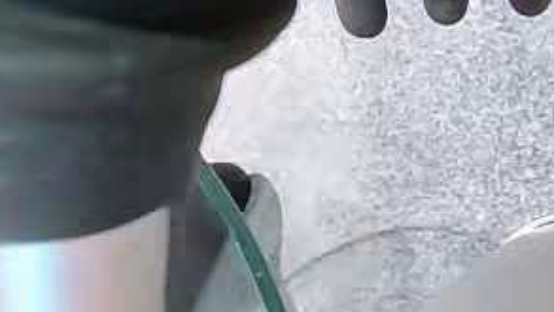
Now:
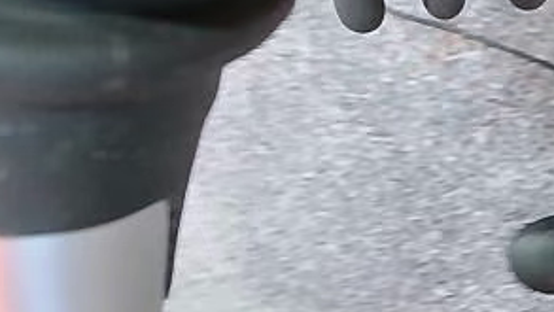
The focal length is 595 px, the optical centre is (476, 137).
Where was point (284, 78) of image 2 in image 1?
out of view
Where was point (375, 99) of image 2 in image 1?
out of view
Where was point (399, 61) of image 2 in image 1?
out of view
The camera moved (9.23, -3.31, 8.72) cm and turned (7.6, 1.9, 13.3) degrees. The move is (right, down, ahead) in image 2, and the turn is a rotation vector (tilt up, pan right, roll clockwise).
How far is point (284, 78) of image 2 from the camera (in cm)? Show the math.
In image 1: out of view, so can't triangulate
Estimated depth: about 62.6 cm
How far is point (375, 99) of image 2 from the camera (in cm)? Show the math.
In image 1: out of view, so can't triangulate
Estimated depth: about 60.3 cm
